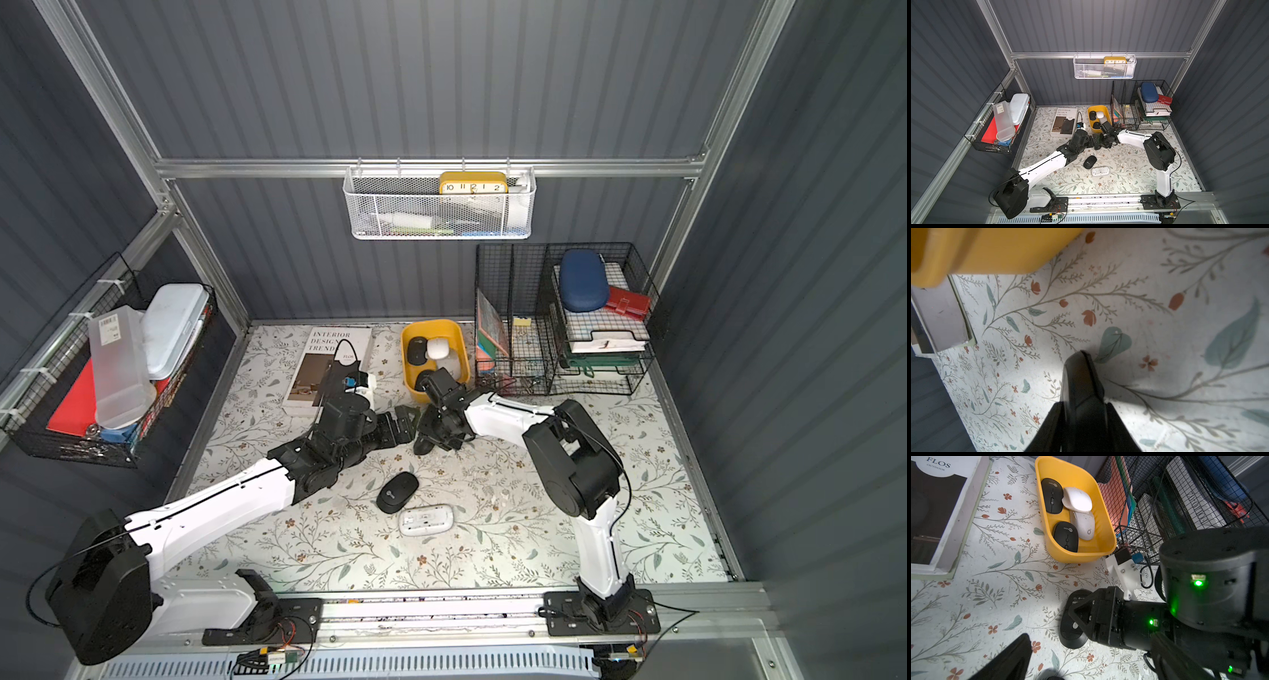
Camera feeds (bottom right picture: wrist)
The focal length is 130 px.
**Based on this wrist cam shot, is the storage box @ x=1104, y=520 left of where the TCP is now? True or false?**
false

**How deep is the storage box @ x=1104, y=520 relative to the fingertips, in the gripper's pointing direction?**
270mm

